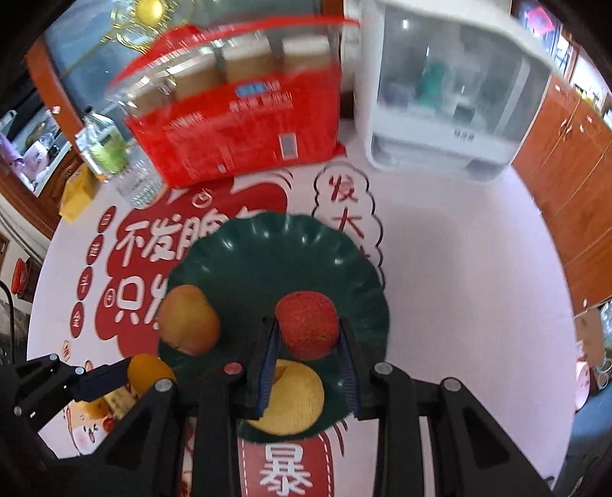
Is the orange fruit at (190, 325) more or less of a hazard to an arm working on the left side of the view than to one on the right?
more
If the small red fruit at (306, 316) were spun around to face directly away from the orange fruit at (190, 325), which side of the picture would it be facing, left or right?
right
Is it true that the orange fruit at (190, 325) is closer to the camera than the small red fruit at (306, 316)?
no
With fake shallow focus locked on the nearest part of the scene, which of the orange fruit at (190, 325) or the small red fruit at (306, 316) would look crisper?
the small red fruit
